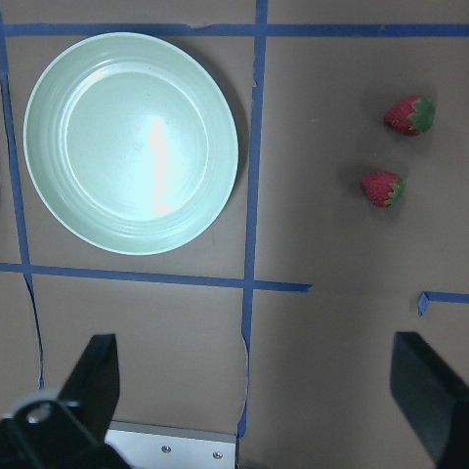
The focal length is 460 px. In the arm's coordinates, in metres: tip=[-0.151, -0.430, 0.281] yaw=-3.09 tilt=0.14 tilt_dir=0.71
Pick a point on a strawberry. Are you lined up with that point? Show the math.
Strawberry: pixel (411, 116)
Going straight down, the gripper lands at: (272, 187)
Error right in the picture ≈ 0.109 m
Error up in the picture ≈ 0.064 m
Picture right, in the arm's axes = (cos(yaw), sin(yaw)) = (cos(-3.09), sin(-3.09)) = (-0.999, -0.052)
Picture up, in the arm's axes = (-sin(yaw), cos(yaw)) = (0.052, -0.999)
Move = error right * picture right + error up * picture up = 0.109 * (-0.999, -0.052) + 0.064 * (0.052, -0.999) = (-0.106, -0.070) m
Target = tip + move = (-0.151, -0.430) + (-0.106, -0.070) = (-0.257, -0.500) m
Distance to move = sqrt((-0.106)^2 + (-0.070)^2) = 0.127 m
Lined up (within 0.02 m)? 0.127 >= 0.02, so no
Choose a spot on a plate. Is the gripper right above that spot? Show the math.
Plate: pixel (131, 151)
Going straight down, the gripper lands at: (272, 187)
Error right in the picture ≈ -0.130 m
Error up in the picture ≈ 0.035 m
Picture right, in the arm's axes = (cos(yaw), sin(yaw)) = (cos(-3.09), sin(-3.09)) = (-0.999, -0.052)
Picture up, in the arm's axes = (-sin(yaw), cos(yaw)) = (0.052, -0.999)
Move = error right * picture right + error up * picture up = -0.130 * (-0.999, -0.052) + 0.035 * (0.052, -0.999) = (0.132, -0.028) m
Target = tip + move = (-0.151, -0.430) + (0.132, -0.028) = (-0.019, -0.458) m
Distance to move = sqrt(0.132^2 + (-0.028)^2) = 0.135 m
Lined up (within 0.02 m)? 0.135 >= 0.02, so no
